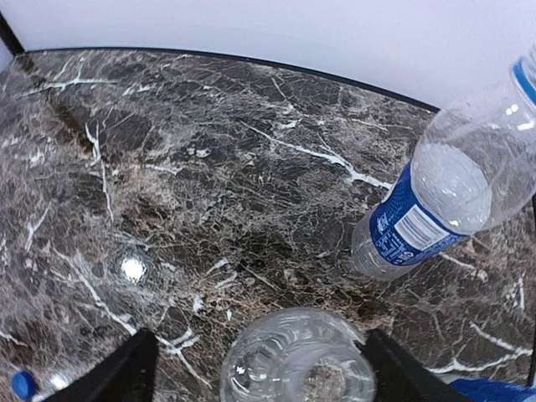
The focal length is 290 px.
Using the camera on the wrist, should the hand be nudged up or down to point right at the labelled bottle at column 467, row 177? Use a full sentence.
In the camera picture, the jaws need to travel toward the labelled bottle at column 467, row 177 by going up.
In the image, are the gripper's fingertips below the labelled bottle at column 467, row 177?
Yes.
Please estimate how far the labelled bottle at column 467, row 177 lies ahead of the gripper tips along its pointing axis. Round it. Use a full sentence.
Projected onto the approach axis, the distance from the fingertips to the labelled bottle at column 467, row 177 comes to 4 cm.
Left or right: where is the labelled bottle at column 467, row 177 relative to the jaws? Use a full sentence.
With respect to the fingers, the labelled bottle at column 467, row 177 is located on the right.
